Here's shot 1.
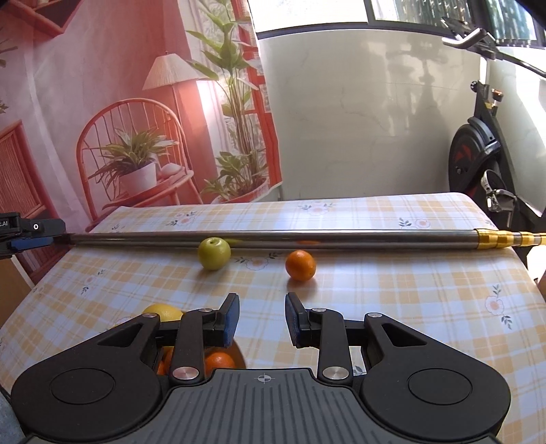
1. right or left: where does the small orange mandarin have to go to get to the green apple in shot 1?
Left.
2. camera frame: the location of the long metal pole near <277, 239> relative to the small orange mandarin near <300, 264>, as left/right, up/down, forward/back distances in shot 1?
Left 24 mm, up 30 mm, forward 62 mm.
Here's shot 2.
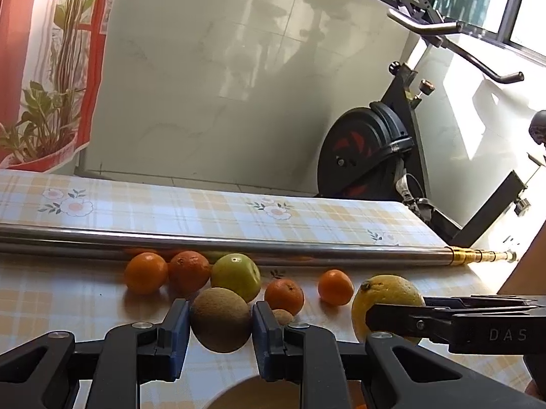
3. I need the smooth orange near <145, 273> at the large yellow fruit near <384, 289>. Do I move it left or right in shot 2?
Right.
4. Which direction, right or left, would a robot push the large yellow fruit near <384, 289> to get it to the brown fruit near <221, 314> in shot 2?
Left.
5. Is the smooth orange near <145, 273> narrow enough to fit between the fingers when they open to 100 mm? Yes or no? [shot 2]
Yes.
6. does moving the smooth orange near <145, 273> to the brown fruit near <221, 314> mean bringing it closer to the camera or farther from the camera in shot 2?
Closer.
